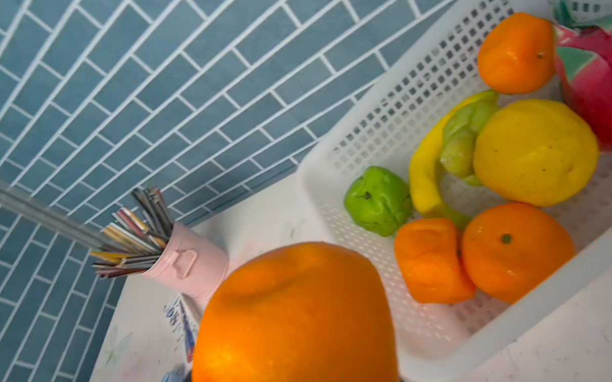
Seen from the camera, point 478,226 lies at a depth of 295 millimeters.
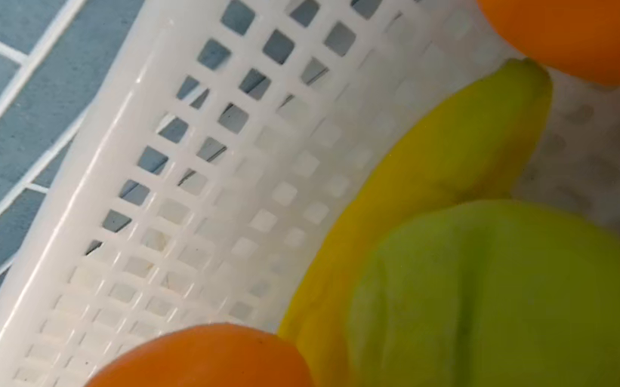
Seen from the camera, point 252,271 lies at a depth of 182 millimeters.
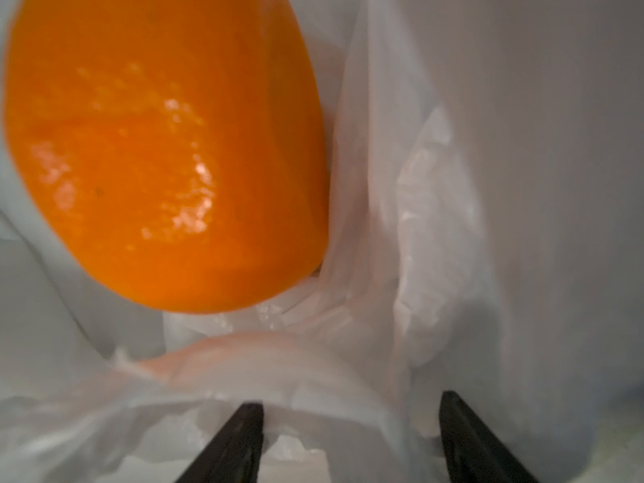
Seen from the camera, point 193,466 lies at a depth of 67 millimeters.
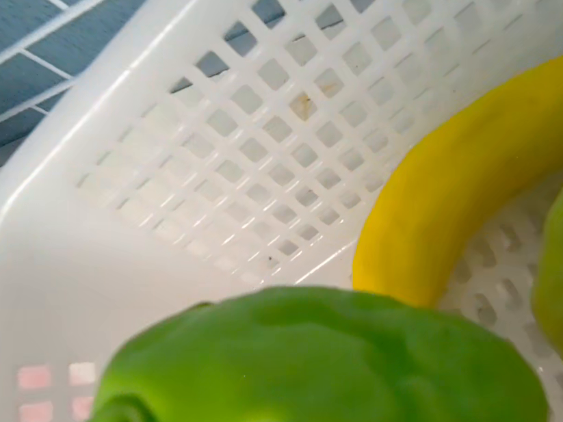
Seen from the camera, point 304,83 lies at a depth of 139 millimeters.
